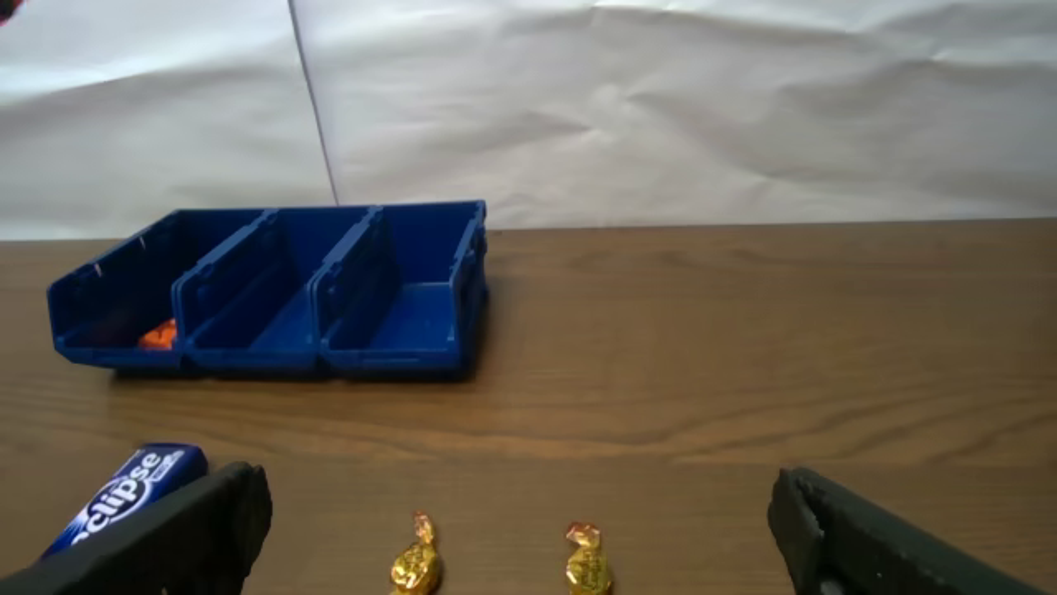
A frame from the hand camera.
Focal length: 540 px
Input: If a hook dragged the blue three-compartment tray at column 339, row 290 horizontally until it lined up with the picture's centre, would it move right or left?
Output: right
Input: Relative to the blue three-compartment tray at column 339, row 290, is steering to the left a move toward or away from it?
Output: toward
